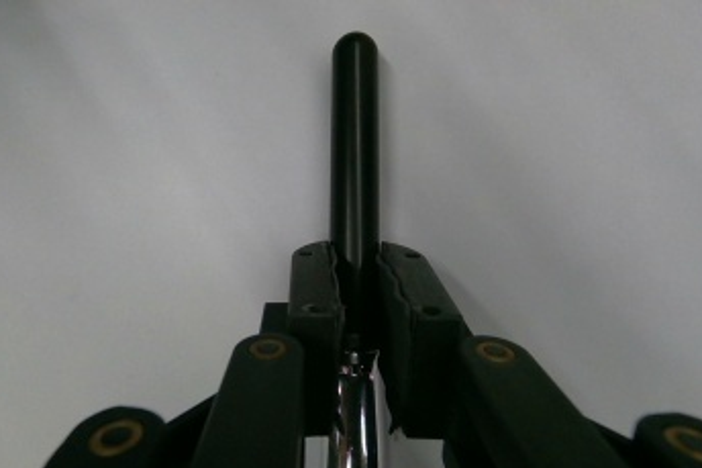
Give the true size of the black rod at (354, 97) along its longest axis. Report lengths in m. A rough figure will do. In the real world, the longest dimension of the black rod at (354, 97) is about 0.06 metres.
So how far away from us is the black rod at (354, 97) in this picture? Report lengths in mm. The black rod at (354, 97) is at a depth of 92 millimetres.
